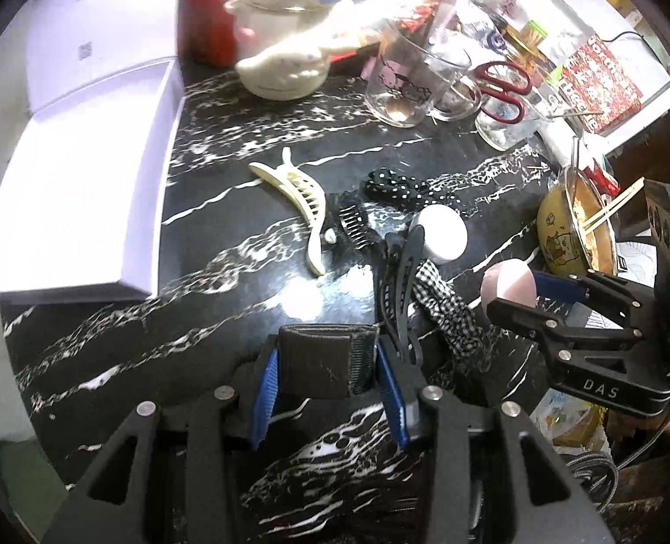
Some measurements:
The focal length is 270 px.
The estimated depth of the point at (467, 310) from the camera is 20.4cm.
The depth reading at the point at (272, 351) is 9.8cm.
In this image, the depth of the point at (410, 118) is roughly 25.2cm.
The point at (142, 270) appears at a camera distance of 16.4cm.
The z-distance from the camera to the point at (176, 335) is 17.7cm.
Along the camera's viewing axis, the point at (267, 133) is 23.2cm out.
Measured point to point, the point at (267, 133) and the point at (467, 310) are 24.5cm apart.
